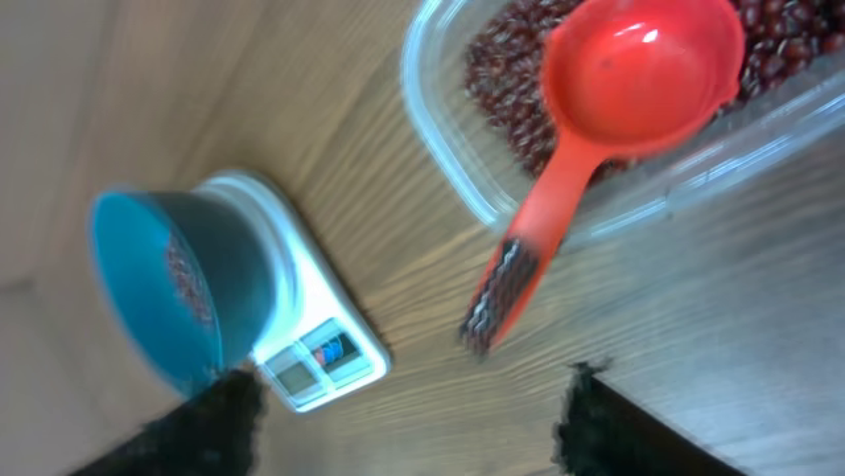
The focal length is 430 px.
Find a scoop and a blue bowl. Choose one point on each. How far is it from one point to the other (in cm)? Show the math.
Scoop: at (643, 54), depth: about 16.6 cm
Blue bowl: at (192, 348), depth: about 37.6 cm
Difference across the image: about 33.4 cm
Depth difference = 37.6 - 16.6 = 21.0 cm
Total distance = sqrt(difference across the image^2 + depth difference^2) = sqrt(33.4^2 + 21.0^2) = 39.5 cm
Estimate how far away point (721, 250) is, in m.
0.20
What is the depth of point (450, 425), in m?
0.33
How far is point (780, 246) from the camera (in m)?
0.19
